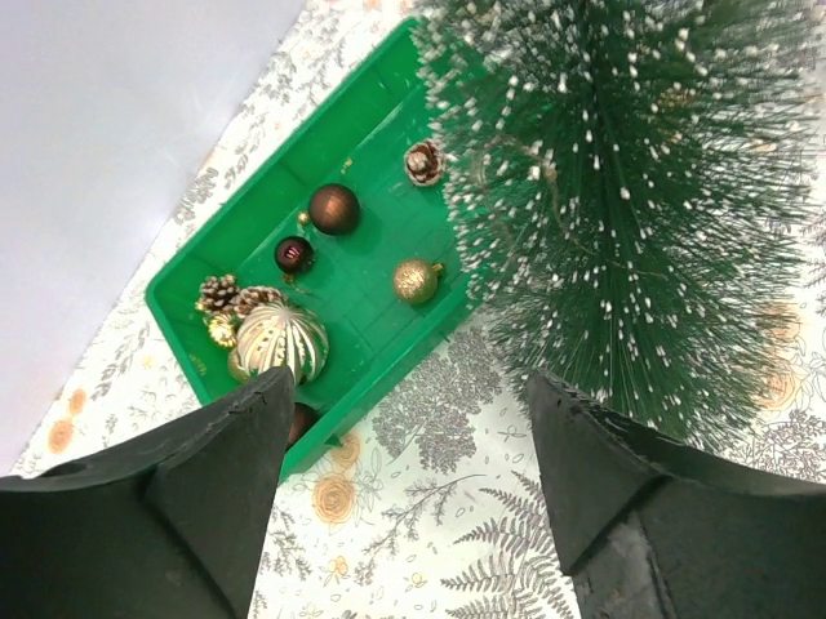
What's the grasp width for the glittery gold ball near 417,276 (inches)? 1.4 in
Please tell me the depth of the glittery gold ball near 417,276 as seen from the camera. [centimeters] 40.5 cm
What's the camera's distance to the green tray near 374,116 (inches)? 19.6 in
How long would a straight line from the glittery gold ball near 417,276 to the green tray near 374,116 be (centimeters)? 19.5 cm
